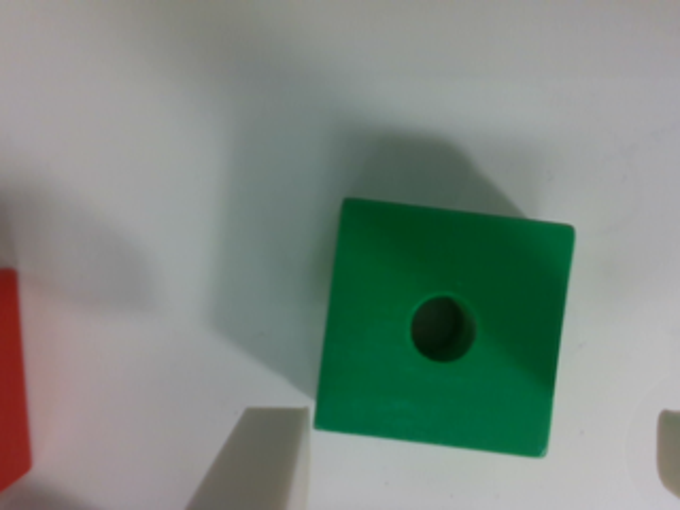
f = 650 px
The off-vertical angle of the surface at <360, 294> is 90 deg.
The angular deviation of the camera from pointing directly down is 1 deg.
